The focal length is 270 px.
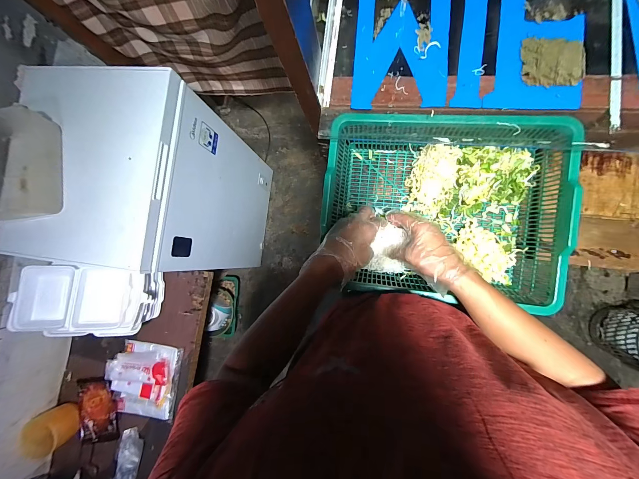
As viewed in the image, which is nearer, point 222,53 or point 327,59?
point 327,59

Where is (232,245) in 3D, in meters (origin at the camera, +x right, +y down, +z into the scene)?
(-0.372, 0.026, 1.178)

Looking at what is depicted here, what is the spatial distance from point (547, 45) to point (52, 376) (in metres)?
1.638

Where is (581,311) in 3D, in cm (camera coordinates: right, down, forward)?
(118.2, 32.3, 123.9)

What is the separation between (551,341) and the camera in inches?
13.12

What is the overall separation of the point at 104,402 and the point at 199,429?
3.448 ft

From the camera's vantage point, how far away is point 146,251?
28.14 inches

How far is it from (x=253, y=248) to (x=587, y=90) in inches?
49.43

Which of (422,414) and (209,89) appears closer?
(422,414)

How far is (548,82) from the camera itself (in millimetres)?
404

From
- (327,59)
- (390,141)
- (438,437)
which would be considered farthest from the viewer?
(390,141)

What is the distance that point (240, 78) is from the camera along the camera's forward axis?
1018 mm

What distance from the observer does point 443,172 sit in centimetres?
51.4

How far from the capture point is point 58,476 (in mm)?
1002

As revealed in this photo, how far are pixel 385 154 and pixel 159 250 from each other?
639 mm

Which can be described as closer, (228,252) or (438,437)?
(438,437)

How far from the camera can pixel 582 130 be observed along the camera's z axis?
40.3 cm

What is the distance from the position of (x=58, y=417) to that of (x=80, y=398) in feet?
0.295

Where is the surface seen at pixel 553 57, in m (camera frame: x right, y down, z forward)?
(0.345, -0.269, 0.406)

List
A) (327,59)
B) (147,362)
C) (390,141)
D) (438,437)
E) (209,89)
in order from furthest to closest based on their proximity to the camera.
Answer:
(209,89), (147,362), (390,141), (327,59), (438,437)

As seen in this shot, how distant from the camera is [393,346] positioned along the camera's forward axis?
29.3 cm

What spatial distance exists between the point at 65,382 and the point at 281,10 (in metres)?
1.426

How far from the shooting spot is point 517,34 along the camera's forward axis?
1.376 feet
